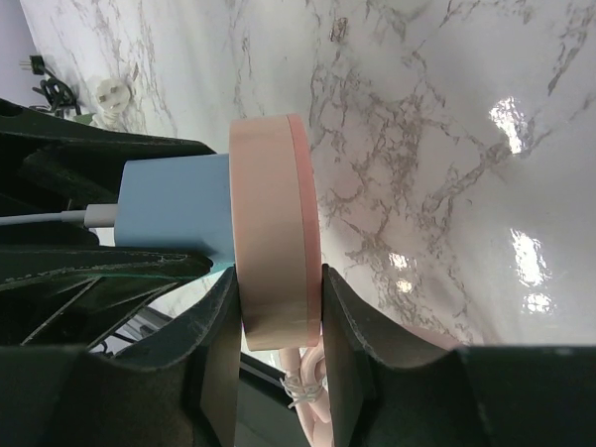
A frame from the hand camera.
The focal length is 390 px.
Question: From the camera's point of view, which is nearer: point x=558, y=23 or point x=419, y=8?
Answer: Point x=558, y=23.

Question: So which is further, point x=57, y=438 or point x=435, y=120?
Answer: Point x=435, y=120.

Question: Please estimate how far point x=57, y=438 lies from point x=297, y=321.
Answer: 10.1 cm.

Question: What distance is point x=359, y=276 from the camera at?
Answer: 22.5 cm.

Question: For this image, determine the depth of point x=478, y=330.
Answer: 17.6 cm.

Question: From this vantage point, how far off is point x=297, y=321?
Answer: 13.4 cm.

